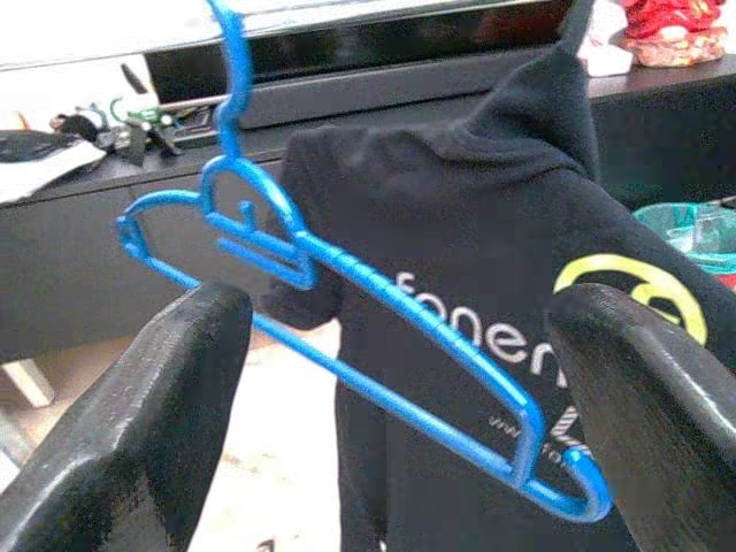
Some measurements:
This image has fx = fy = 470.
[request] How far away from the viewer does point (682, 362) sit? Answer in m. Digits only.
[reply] 0.07
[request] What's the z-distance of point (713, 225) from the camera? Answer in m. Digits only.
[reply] 1.05
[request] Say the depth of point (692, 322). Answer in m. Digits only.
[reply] 0.22
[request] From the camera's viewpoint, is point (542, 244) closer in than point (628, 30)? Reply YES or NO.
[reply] YES
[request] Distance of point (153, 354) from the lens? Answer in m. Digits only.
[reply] 0.07
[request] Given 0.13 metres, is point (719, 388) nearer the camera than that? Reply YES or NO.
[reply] YES
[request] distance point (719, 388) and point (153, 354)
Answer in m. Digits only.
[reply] 0.08
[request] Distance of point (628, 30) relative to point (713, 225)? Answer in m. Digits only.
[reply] 0.58
